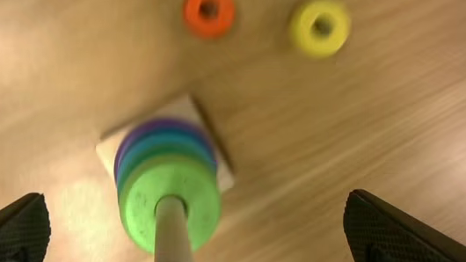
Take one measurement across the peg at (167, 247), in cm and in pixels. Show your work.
Actual size ≈ 1.3 cm
Edges: (155, 247), (190, 247)
Size in the image = 190 − 155 = 35 px
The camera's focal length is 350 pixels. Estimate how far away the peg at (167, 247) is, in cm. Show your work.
Distance from the camera = focal length × actual size ÷ size in the image = 350 × 1.3 ÷ 35 = 13.0 cm
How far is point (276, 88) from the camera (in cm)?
30.0
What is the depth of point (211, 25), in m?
0.274
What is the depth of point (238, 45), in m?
0.297
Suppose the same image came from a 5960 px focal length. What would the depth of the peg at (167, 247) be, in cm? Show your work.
Distance from the camera = focal length × actual size ÷ size in the image = 5960 × 1.3 ÷ 35 = 221.4 cm
